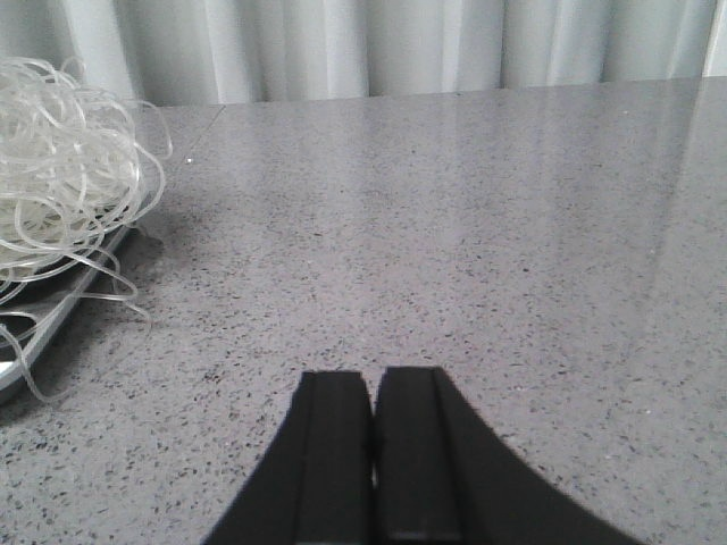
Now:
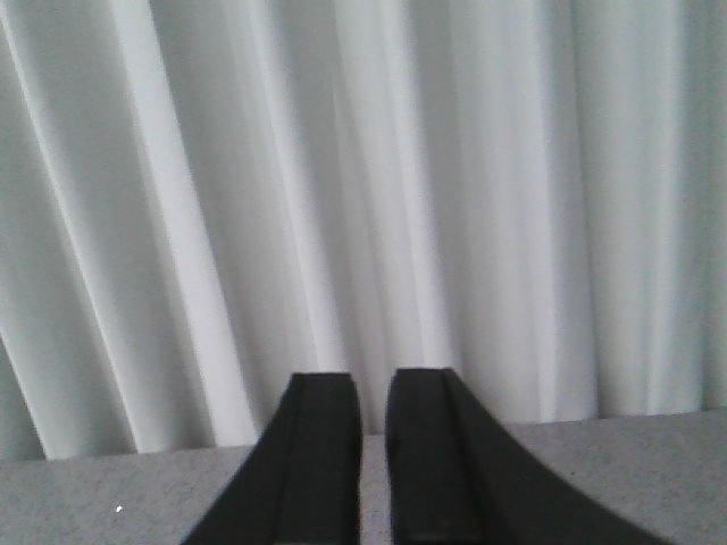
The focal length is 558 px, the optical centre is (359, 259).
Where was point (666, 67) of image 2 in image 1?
out of view
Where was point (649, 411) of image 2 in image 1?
[551, 82]
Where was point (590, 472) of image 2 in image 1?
[485, 108]
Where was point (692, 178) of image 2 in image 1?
out of view
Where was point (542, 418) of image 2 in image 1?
[443, 89]
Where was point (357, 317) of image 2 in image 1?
out of view
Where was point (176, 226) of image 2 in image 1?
out of view
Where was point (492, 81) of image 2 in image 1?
out of view
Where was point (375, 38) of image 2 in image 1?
out of view
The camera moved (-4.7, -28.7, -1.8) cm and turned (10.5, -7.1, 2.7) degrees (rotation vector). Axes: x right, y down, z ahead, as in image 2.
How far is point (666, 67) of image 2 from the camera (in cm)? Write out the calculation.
In image 1: out of view, so can't triangulate
Depth by eye ≈ 55.6 cm
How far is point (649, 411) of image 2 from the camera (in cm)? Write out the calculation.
In image 1: (551, 82)
Lens distortion: small
Corrected for the turn = (551, 82) rotated by (-10.5, 7.1, -2.7) degrees = (616, 173)
Shift in y = 173 - 411 = -238 px
Pixels from centre = 173 - 259 = -86 px
Depth = (focal length × move down - pixels from centre × move ahead) / shift = (558 × (-28.7) - (-86) × (-1.8)) / (-238) = (-16014.6 - 154.8) / (-238) = -16169.4 / (-238) = 67.9 cm
